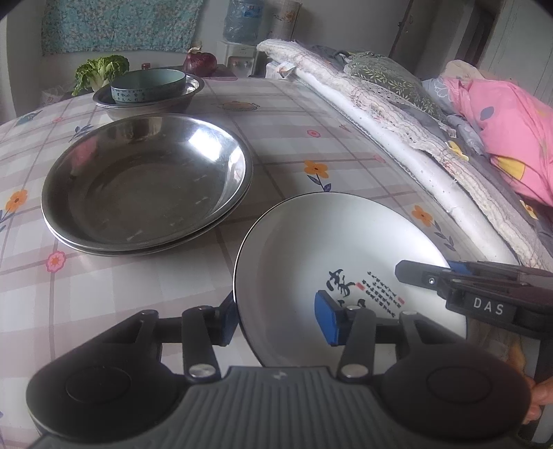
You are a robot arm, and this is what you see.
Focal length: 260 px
For the log: distance between the white plate at (332,249) and the bed at (405,116)? Measure in cm. Answer in a sentence.
Answer: The estimated distance from the bed at (405,116) to the white plate at (332,249) is 41.1 cm.
For the log: distance between the cabbage at (100,71) and the onion at (200,62)? Measure in cm. Answer in a sentence.
Answer: The Euclidean distance from the cabbage at (100,71) to the onion at (200,62) measures 27.4 cm.
I need to know: is the table at (283,114) over 20 cm from the camera? Write 1 for yes and 0 for no.
Answer: 1
What's the length of the vector from the table at (283,114) to point (248,324)? Measure in cm. Answer in a sentence.
Answer: The 3D distance between the table at (283,114) and point (248,324) comes to 36.3 cm.
